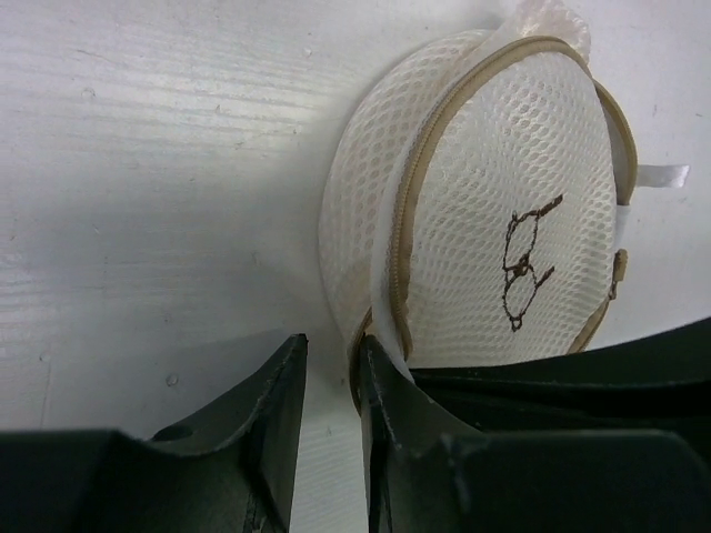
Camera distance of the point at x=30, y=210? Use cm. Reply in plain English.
I'd estimate 10.9 cm.

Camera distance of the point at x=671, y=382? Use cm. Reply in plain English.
I'd estimate 8.9 cm.

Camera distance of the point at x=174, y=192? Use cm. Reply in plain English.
I'd estimate 12.6 cm.

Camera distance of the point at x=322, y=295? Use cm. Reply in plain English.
I'd estimate 16.0 cm.

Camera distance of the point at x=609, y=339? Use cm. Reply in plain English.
I'd estimate 28.6 cm.

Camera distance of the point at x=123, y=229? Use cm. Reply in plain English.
I'd estimate 12.1 cm.

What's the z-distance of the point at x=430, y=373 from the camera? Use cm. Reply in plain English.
Its depth is about 13.3 cm.

